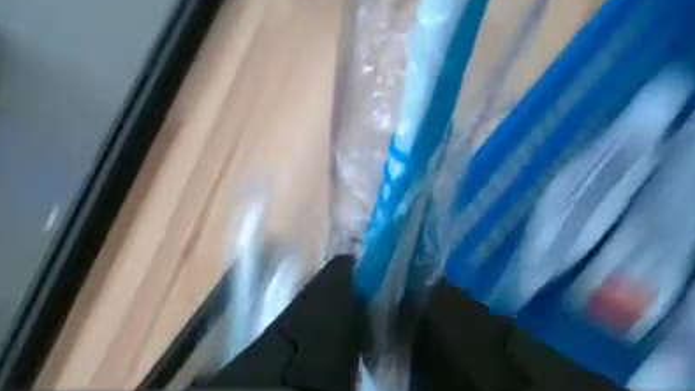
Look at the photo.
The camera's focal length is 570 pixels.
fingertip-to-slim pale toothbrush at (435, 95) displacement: 0.2 inches right, then 1.5 inches up, then 0.6 inches back.
